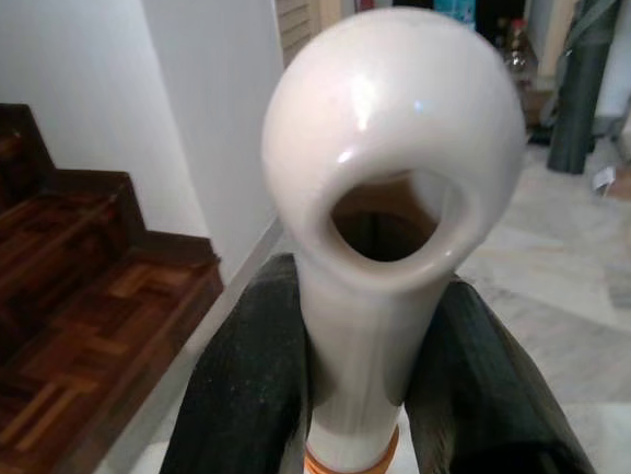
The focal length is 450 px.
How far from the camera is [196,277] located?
3.302ft

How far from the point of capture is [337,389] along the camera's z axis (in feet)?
0.246

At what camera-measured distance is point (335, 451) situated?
3.64 inches

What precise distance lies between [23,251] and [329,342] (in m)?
0.999

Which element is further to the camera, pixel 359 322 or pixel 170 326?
pixel 170 326

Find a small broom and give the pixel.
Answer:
(389,141)

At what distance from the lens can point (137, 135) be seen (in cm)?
91.4

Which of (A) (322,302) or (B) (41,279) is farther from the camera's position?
(B) (41,279)

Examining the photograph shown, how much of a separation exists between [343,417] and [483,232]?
0.043m

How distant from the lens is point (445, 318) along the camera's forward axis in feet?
0.241

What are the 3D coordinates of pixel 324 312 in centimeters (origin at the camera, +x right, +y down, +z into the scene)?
(0.1, 1.1, 6.3)

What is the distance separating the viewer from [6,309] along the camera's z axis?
32.51 inches

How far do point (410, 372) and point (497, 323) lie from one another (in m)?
0.017

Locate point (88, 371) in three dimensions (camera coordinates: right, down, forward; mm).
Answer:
(-414, 245, 817)

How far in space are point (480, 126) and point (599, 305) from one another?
1.177m

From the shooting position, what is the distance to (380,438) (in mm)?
93

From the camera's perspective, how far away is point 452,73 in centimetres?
6.6

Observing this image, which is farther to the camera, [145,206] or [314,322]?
[145,206]
